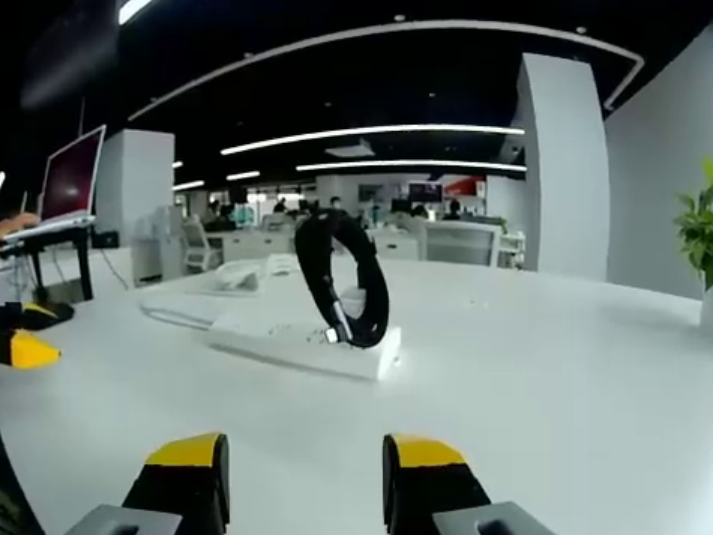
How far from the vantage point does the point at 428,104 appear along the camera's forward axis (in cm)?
400.4

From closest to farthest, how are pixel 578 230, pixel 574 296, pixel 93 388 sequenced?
pixel 93 388 < pixel 574 296 < pixel 578 230

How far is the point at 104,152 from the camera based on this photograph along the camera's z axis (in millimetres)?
3755

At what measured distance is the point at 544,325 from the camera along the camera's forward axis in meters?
0.442

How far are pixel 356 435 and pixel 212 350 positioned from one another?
0.681 ft

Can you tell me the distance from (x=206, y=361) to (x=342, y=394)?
0.152 m

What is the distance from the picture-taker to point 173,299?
1.756ft

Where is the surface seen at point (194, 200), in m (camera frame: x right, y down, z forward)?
(-2.799, -1.247, 5.009)

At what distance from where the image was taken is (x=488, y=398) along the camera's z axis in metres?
0.244

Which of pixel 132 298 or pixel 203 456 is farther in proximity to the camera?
pixel 132 298

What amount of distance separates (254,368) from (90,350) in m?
0.227

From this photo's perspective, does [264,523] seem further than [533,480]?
No

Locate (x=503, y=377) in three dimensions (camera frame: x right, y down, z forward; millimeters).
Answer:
(151, 105, 282)

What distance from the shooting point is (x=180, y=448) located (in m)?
0.075

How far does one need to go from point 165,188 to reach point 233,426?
17.637ft

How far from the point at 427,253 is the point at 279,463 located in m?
1.658

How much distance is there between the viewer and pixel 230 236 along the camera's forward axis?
3.166 m

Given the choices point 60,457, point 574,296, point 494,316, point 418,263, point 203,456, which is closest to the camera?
point 203,456

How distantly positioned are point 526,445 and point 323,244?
0.663 feet

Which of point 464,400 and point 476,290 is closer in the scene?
point 464,400

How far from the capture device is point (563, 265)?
2373mm

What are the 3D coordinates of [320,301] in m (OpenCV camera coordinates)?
(-0.021, 0.020, 0.188)

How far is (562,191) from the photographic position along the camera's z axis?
7.460ft
